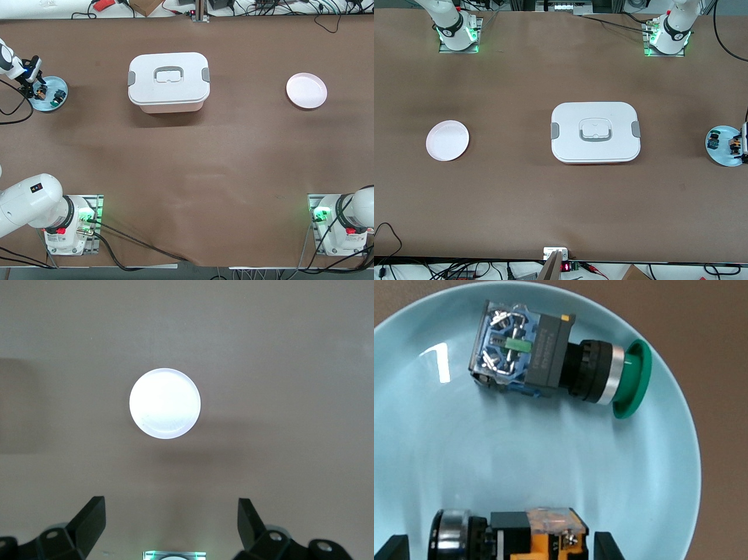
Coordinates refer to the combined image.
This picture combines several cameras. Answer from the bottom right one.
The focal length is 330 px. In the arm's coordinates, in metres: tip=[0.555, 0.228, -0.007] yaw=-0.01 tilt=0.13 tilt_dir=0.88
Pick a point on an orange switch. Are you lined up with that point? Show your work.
Orange switch: pixel (509, 554)
Going straight down, the gripper lands at: (503, 541)
Offset right in the picture ≈ 0.002 m
Offset up in the picture ≈ 0.005 m, after correcting for the viewing angle (in raw pixels, the point is below the landing spot)
Picture right, in the arm's axes = (cos(yaw), sin(yaw)) = (cos(-0.01), sin(-0.01)) = (1.000, -0.010)
Picture up, in the arm's axes = (-sin(yaw), cos(yaw)) = (0.010, 1.000)
Move = offset right · picture right + offset up · picture up = 0.002 · (1.000, -0.010) + 0.005 · (0.010, 1.000) = (0.002, 0.005) m
Target = tip + move = (0.555, 0.228) + (0.002, 0.005) = (0.557, 0.233) m
Length of the move = √(0.002² + 0.005²) = 0.005 m
Lined up (within 0.02 m)? 0.005 < 0.02, so yes
